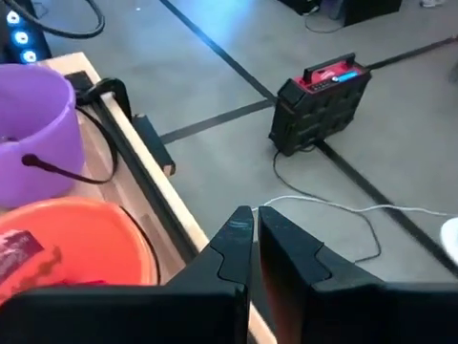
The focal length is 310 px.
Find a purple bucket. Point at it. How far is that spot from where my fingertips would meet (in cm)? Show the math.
Where the fingertips would meet: pixel (261, 222), depth ≈ 10.9 cm
Purple bucket: pixel (24, 123), depth ≈ 46.5 cm
Ahead = object depth − fingertip depth = 46.5 − 10.9 = 35.6 cm
Right of the fingertips ≈ -32.4 cm
Down from the fingertips ≈ -8.8 cm
Total distance = √(ahead² + right² + down²) = √(35.6² + (-32.4)² + (-8.8)²) = 48.9 cm
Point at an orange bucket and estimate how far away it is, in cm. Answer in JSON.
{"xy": [68, 240], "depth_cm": 31.5}
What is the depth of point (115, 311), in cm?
3.3
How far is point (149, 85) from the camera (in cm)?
203.6
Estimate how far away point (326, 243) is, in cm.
137.3
